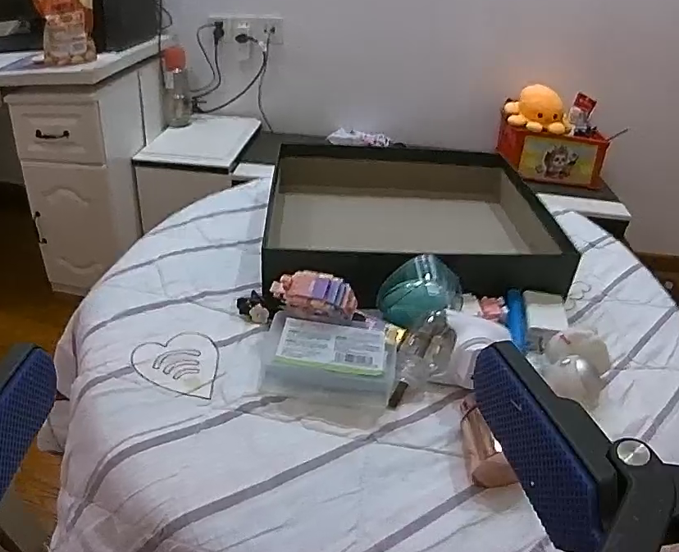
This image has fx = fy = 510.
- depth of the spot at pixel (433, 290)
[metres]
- Roughly 0.380 m from the viewpoint.
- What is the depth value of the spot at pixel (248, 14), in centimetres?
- Maybe 143.3 cm.
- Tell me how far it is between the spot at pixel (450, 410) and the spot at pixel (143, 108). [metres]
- About 1.341 m.
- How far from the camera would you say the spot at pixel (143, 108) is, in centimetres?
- 135.5 cm, roughly.
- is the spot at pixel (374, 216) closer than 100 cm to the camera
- Yes.
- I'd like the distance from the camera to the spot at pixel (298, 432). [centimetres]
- Around 31.4 cm.
